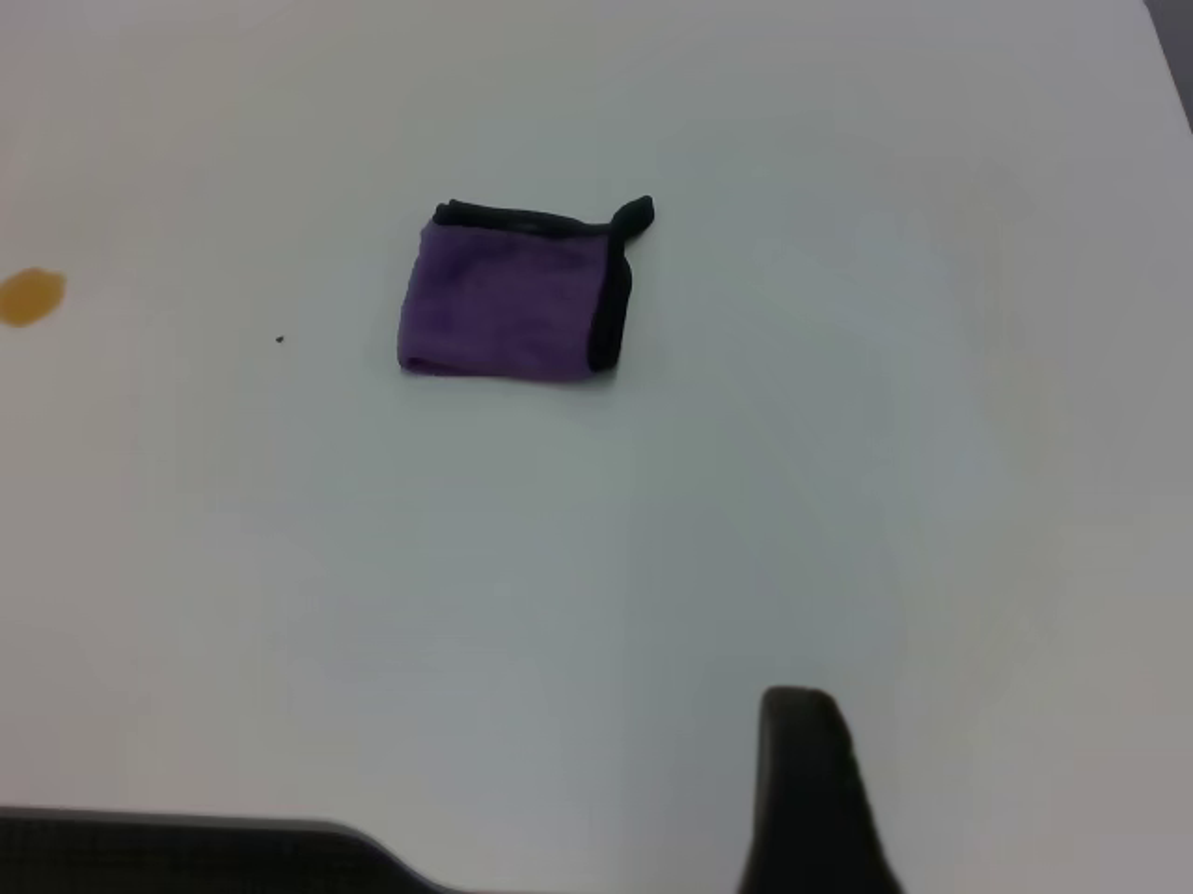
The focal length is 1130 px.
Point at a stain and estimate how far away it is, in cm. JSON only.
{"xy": [32, 293], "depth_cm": 60.0}
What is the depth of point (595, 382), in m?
0.562
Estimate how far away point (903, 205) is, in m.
0.611
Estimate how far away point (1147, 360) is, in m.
0.554
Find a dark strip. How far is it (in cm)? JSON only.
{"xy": [187, 846], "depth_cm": 44.9}
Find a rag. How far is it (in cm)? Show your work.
Location: (509, 297)
Opposite edges: (407, 289), (630, 289)
Span in the image = 630 - 407 = 223 px
Physical span ≈ 11.5 cm
Depth = focal length · physical span / span in the image = 1130 · 11.5 / 223 = 58.3 cm
